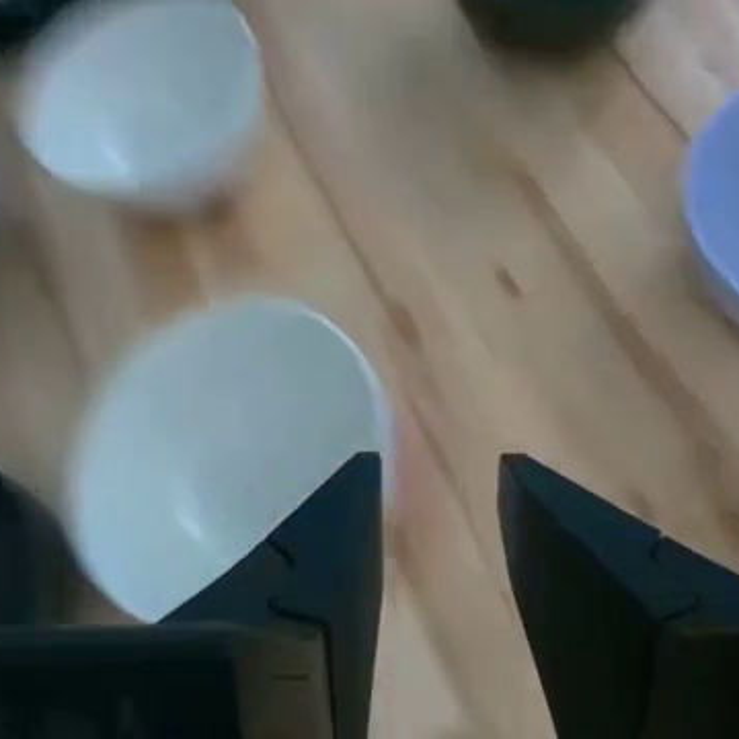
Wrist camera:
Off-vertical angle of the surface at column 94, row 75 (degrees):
36
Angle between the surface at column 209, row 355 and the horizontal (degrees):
48
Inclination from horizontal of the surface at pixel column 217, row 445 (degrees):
40
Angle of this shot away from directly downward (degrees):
23
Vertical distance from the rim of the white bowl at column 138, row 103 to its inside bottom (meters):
0.067
